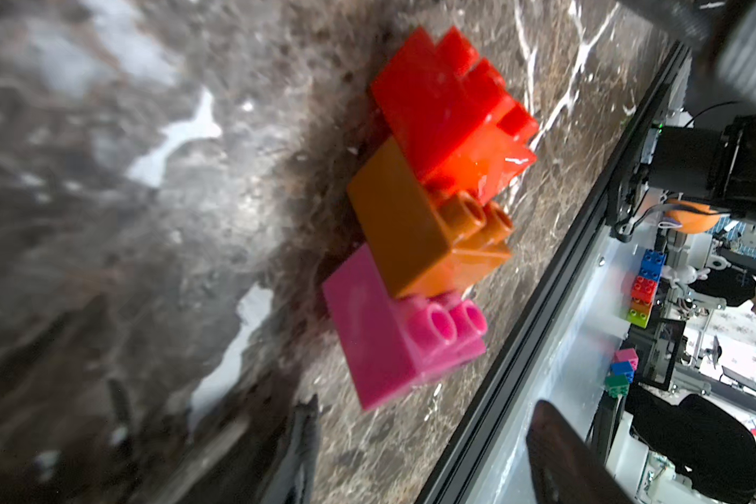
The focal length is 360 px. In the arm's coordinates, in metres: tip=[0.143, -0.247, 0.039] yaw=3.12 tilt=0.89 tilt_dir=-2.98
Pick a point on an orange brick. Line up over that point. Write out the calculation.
Orange brick: at (438, 245)
Where the gripper would land: (349, 367)
Gap right in the image ≈ -0.001 m
Gap up in the image ≈ 0.048 m
Image right, in the arm's axes = (cos(yaw), sin(yaw)) = (cos(3.12), sin(3.12)) = (-1.000, 0.022)
Image up, in the arm's axes = (-sin(yaw), cos(yaw)) = (-0.022, -1.000)
Move = gap right · image right + gap up · image up = -0.001 · (-1.000, 0.022) + 0.048 · (-0.022, -1.000) = (0.000, -0.048) m
Goal = tip + move = (0.143, -0.247) + (0.000, -0.048) = (0.143, -0.295) m
Distance to move = √(0.000² + (-0.048)²) = 0.048 m
Already lined up (within 0.02 m)? 0.048 ≥ 0.02, so no
